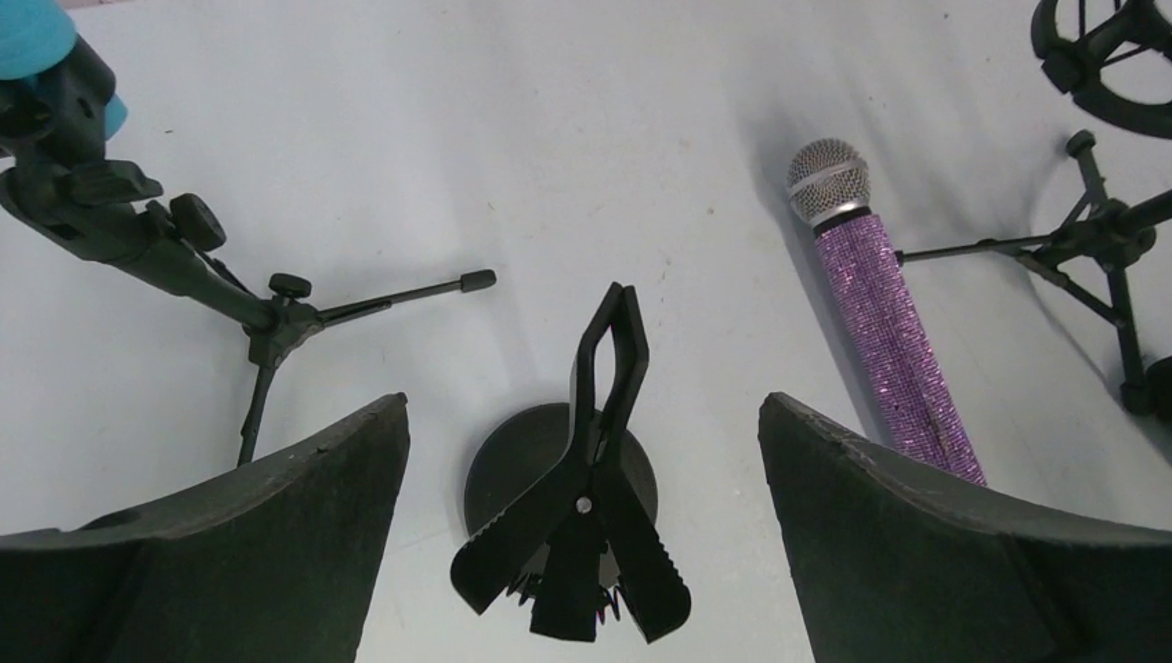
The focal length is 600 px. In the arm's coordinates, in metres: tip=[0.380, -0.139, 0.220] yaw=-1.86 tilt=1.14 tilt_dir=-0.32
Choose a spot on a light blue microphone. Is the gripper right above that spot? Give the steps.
Light blue microphone: at (38, 33)
Where the gripper would land: (584, 408)
Offset right in the image ~ -0.165 m
Offset up in the image ~ 0.115 m
Image right, in the arm's axes = (cos(yaw), sin(yaw)) = (cos(-1.86), sin(-1.86)) = (-0.285, -0.958)
Image up, in the arm's axes = (-sin(yaw), cos(yaw)) = (0.958, -0.285)
Move = offset right * image right + offset up * image up = -0.165 * (-0.285, -0.958) + 0.115 * (0.958, -0.285) = (0.157, 0.125) m
New position = tip + move = (0.380, -0.139) + (0.157, 0.125) = (0.537, -0.014) m
Distance to move = sqrt(0.157**2 + 0.125**2) = 0.201 m
Lined up (within 0.02 m)? 0.201 >= 0.02, so no
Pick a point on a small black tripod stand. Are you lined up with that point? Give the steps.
Small black tripod stand: at (1113, 235)
Where the gripper would land: (584, 408)
Offset right in the image ~ 0.308 m
Offset up in the image ~ 0.119 m
Image right, in the arm's axes = (cos(yaw), sin(yaw)) = (cos(-1.86), sin(-1.86)) = (-0.285, -0.958)
Image up, in the arm's axes = (-sin(yaw), cos(yaw)) = (0.958, -0.285)
Move = offset right * image right + offset up * image up = 0.308 * (-0.285, -0.958) + 0.119 * (0.958, -0.285) = (0.026, -0.329) m
New position = tip + move = (0.380, -0.139) + (0.026, -0.329) = (0.406, -0.468) m
Distance to move = sqrt(0.026**2 + (-0.329)**2) = 0.330 m
Lined up (within 0.02 m)? 0.330 >= 0.02, so no
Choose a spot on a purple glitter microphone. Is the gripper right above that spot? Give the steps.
Purple glitter microphone: at (828, 169)
Where the gripper would land: (584, 408)
Offset right in the image ~ 0.156 m
Offset up in the image ~ 0.169 m
Image right, in the arm's axes = (cos(yaw), sin(yaw)) = (cos(-1.86), sin(-1.86)) = (-0.285, -0.958)
Image up, in the arm's axes = (-sin(yaw), cos(yaw)) = (0.958, -0.285)
Move = offset right * image right + offset up * image up = 0.156 * (-0.285, -0.958) + 0.169 * (0.958, -0.285) = (0.117, -0.198) m
New position = tip + move = (0.380, -0.139) + (0.117, -0.198) = (0.497, -0.337) m
Distance to move = sqrt(0.117**2 + (-0.198)**2) = 0.230 m
Lined up (within 0.02 m)? 0.230 >= 0.02, so no
